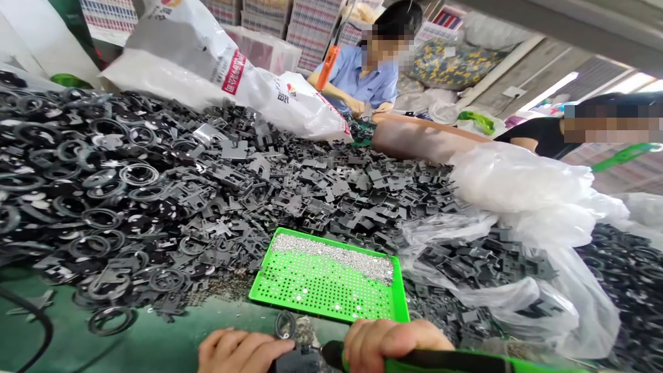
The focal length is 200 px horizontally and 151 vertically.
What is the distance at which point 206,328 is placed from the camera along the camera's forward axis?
222mm

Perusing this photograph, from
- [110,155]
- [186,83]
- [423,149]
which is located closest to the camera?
[110,155]

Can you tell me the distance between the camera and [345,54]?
97.8 centimetres

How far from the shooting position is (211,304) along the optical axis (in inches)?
9.69

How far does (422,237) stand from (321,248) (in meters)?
0.195

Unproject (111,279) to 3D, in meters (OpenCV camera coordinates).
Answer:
(-0.264, 0.148, 0.192)

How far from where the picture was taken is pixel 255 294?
270 mm

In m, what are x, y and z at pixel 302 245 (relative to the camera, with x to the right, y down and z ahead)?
(-0.055, 0.145, 0.358)

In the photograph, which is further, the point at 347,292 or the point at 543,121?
the point at 543,121

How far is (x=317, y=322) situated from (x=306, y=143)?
0.522 meters

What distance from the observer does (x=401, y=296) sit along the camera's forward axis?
34.3 centimetres

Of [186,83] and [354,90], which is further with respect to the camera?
[354,90]

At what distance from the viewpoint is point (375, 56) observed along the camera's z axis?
2.942 feet

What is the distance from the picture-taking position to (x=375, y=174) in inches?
15.92

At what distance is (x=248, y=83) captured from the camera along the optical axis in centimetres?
45.8

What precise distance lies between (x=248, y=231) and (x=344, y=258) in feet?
0.632

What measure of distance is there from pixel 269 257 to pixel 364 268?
178 millimetres

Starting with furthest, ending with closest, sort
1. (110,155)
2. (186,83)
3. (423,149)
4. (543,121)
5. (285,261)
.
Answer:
(543,121)
(423,149)
(186,83)
(285,261)
(110,155)

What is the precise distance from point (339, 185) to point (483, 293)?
1.217 ft

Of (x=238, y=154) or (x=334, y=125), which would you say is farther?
(x=334, y=125)

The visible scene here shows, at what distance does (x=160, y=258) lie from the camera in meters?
0.229

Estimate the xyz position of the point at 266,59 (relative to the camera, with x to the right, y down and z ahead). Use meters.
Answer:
(-0.552, -1.411, 1.654)

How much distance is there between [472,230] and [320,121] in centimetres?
52.7
